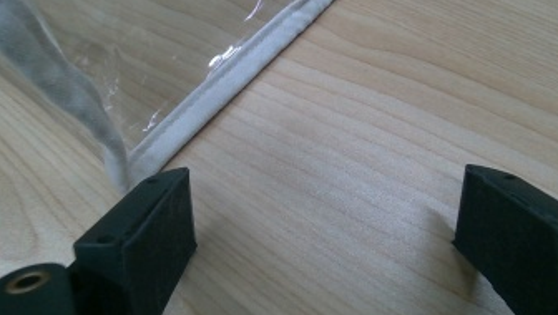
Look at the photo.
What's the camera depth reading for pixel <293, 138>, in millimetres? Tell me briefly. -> The distance from the camera to pixel <293, 138> is 122 mm.
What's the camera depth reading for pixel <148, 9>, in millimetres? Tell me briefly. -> The distance from the camera to pixel <148, 9> is 155 mm.
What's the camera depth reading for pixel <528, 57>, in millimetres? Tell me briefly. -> The distance from the camera to pixel <528, 57> is 137 mm.
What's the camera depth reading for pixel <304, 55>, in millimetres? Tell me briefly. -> The distance from the camera to pixel <304, 55> is 140 mm.
